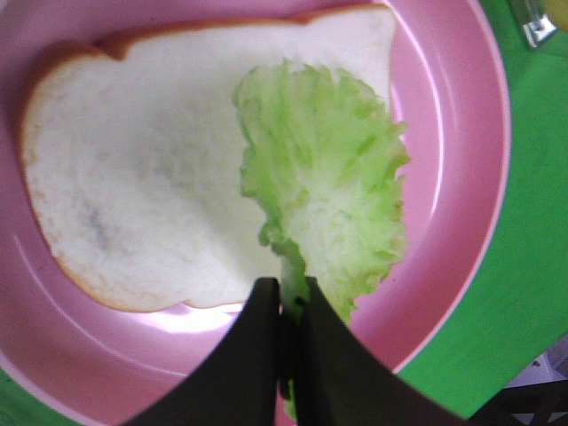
**Is the camera more than 8 centimetres away from point (x=37, y=209)?**
yes

**What is the distance between the camera and point (x=33, y=181) (centimetres)? Number only.**
13.2

**Compute the depth of point (x=246, y=374) in camera coordinates. I need it in centimetres. Number only.**
7.3

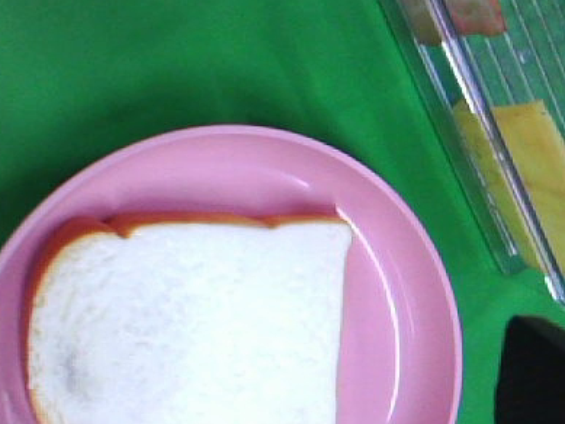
**Is the camera more than 43 centimetres away from point (x=538, y=119)?**
no

**What is the distance between the camera and point (x=186, y=167) (centimetres)? Number only.**
28.9

**Compute the depth of point (x=529, y=352) in camera coordinates. I need it in centimetres. Number only.**
11.3

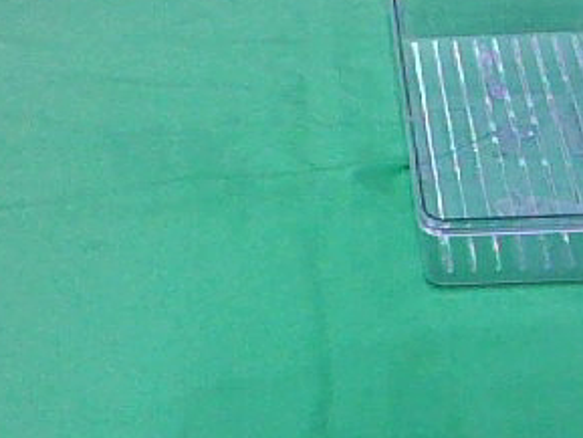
**Is the camera more than 29 centimetres away from point (x=317, y=390)?**
yes

**What is the distance between the camera and point (x=416, y=414) (centimetres)? Number only.**
40.1

**Compute the depth of point (x=491, y=291) in camera coordinates. I need it in centimetres. Number only.**
44.0

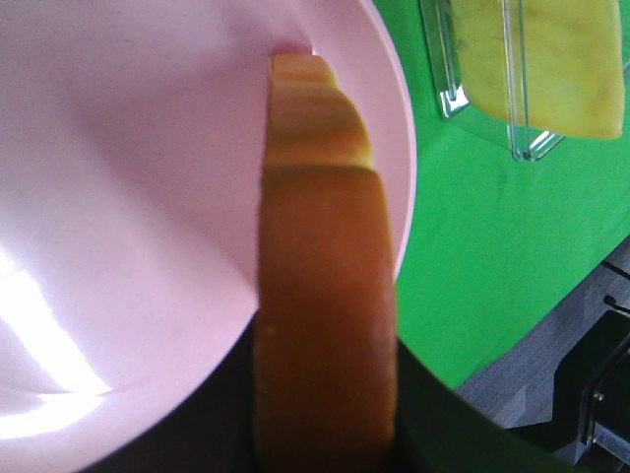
**Is the camera more than 8.7 centimetres away from point (x=336, y=253)?**
no

**What is the distance between the camera and point (x=506, y=287) (centimetres)? Number only.**
33.8

**Compute the depth of point (x=45, y=129) in camera coordinates. I need it in centimetres. Number only.**
13.4

